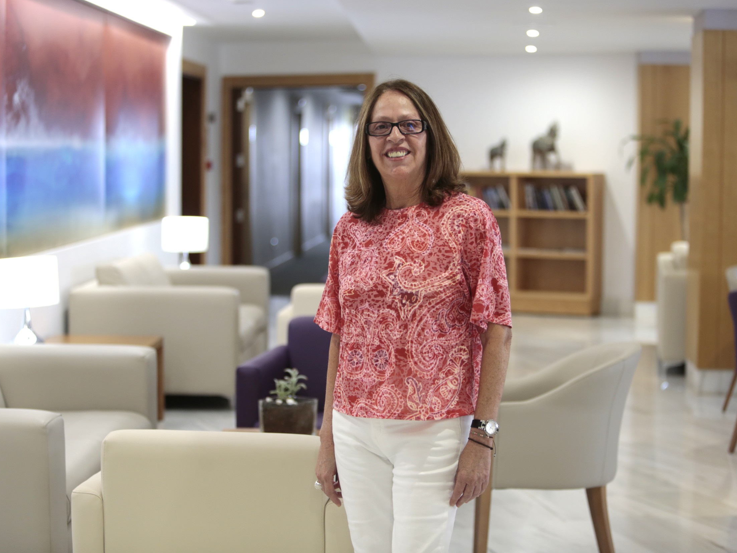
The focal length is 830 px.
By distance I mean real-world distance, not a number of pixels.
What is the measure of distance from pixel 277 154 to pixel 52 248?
772 centimetres

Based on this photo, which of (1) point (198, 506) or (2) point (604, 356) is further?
(2) point (604, 356)

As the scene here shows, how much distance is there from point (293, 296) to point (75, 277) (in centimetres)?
141

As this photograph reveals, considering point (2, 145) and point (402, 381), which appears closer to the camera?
point (402, 381)

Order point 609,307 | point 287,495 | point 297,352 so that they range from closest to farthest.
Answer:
1. point 287,495
2. point 297,352
3. point 609,307

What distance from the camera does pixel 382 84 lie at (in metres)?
1.83

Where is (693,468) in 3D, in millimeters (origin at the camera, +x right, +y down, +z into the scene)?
(1642, 973, 4221)

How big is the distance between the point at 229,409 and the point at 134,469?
9.73 ft

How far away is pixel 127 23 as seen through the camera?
6.26 m

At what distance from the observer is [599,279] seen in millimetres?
8866

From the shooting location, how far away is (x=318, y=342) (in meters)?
3.94

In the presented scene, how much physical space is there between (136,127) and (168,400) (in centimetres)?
226

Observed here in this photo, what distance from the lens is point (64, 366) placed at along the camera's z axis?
3658 millimetres

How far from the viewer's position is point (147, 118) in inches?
263

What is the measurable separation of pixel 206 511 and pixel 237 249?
24.4 ft

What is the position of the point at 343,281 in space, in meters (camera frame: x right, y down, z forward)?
(-0.05, 0.01, 1.80)

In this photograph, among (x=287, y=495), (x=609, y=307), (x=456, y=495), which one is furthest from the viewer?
(x=609, y=307)

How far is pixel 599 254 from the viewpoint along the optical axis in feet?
28.9

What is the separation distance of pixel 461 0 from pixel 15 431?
13.6 ft

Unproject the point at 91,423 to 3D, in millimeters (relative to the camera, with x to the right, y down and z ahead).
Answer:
(-1153, 610, 3458)

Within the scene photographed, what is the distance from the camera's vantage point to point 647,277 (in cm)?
877

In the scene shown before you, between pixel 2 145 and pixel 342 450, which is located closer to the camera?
pixel 342 450

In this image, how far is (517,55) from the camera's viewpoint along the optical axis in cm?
894
